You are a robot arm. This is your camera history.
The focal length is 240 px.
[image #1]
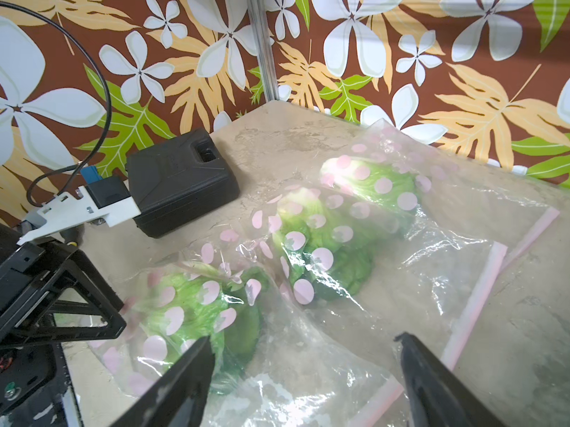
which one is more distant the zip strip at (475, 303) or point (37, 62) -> point (37, 62)
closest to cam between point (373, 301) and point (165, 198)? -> point (373, 301)
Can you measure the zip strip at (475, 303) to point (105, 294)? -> 18.1in
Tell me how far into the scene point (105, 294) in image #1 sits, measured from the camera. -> 11.9in
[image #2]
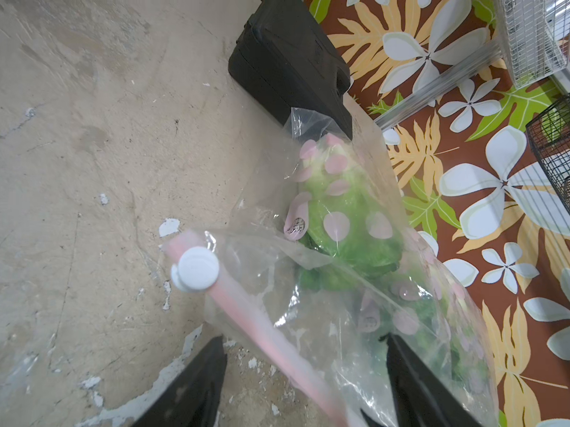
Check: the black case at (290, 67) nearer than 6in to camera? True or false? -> false
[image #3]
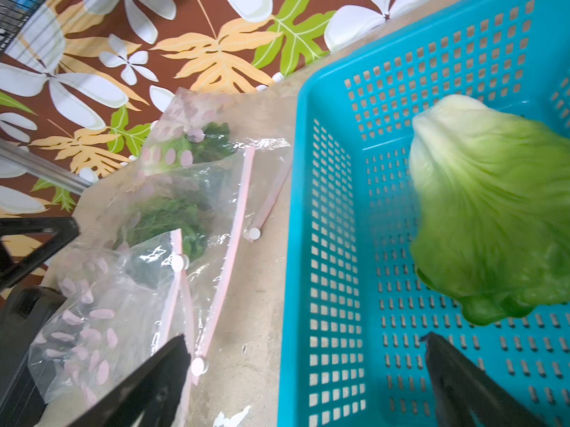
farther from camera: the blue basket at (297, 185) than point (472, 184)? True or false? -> true
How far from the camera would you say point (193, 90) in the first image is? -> 27.8in
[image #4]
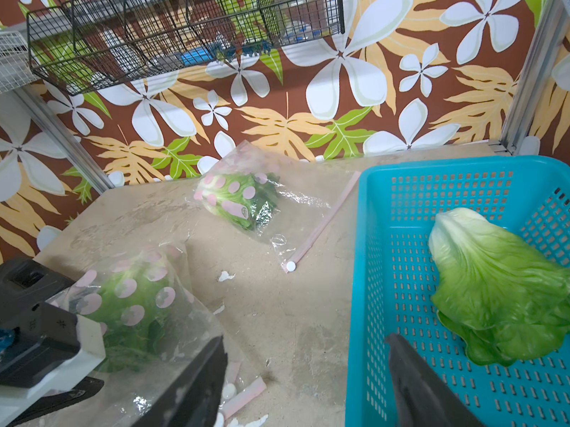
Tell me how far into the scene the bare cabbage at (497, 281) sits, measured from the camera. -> 8.8in
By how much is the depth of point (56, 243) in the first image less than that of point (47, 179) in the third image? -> 20.5in
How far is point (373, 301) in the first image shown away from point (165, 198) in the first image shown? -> 15.1in
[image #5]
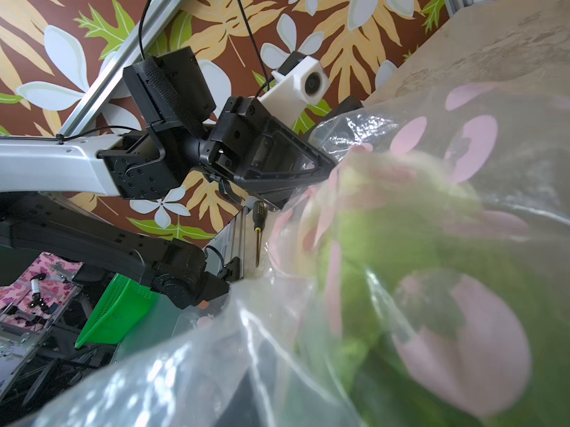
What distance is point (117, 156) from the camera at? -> 11.1in
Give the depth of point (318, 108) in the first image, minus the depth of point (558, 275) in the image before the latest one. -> 22.4in
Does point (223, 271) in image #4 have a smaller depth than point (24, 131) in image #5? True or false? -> true
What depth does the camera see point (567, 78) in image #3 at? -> 7.5in
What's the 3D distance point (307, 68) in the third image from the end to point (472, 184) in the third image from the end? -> 15.8in
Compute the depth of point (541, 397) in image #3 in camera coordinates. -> 6.0in
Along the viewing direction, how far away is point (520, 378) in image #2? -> 16.7in
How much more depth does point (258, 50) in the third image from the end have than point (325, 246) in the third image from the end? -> 10.9in
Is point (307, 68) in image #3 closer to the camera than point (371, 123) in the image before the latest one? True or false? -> true
